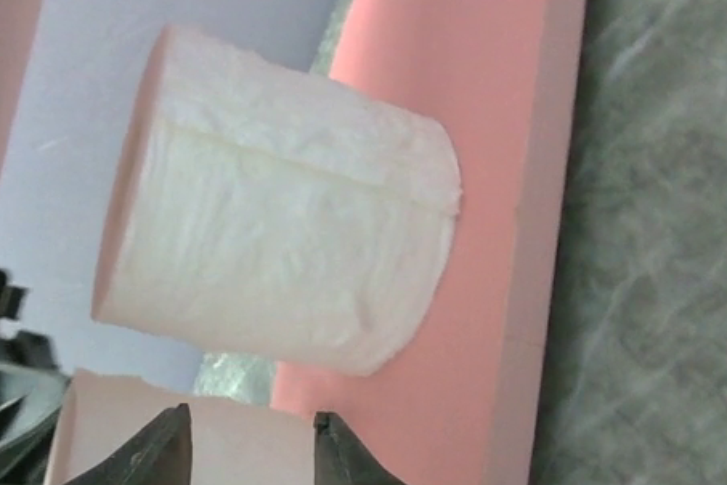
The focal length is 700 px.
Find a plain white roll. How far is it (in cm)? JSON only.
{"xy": [280, 225], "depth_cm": 21.0}
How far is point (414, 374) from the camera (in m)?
0.23
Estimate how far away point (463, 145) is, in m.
0.23
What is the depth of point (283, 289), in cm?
21.8
